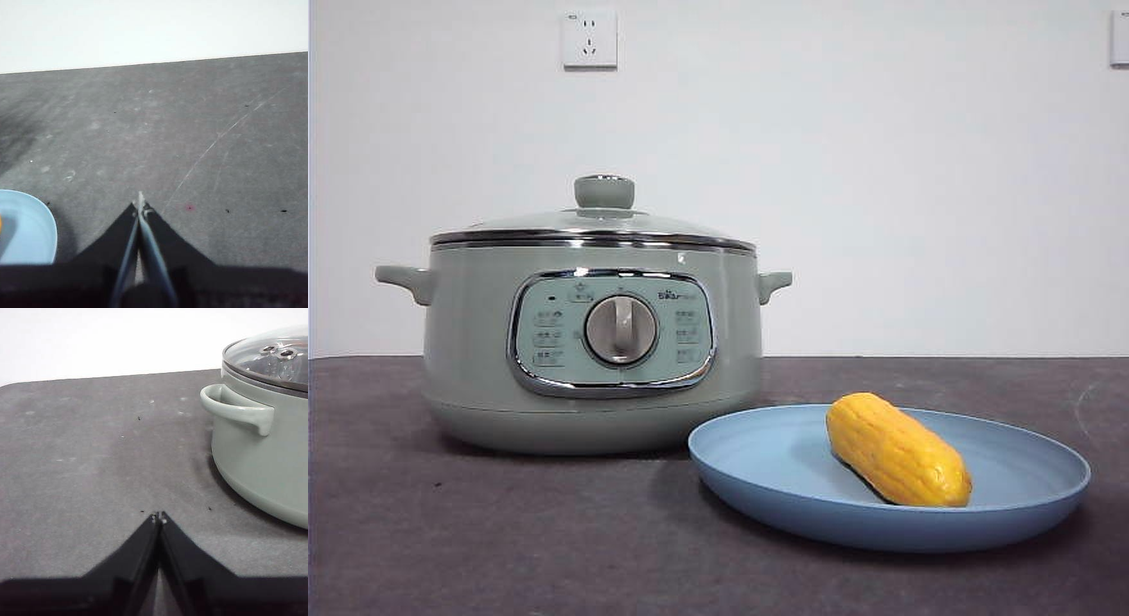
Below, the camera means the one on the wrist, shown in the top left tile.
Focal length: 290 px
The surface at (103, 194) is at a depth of thirty-three centimetres.
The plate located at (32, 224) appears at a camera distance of twenty-nine centimetres.
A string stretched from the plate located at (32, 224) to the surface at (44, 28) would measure fifty-nine centimetres.
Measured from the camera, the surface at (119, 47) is seventy-three centimetres away.
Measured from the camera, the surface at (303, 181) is thirty-two centimetres away.
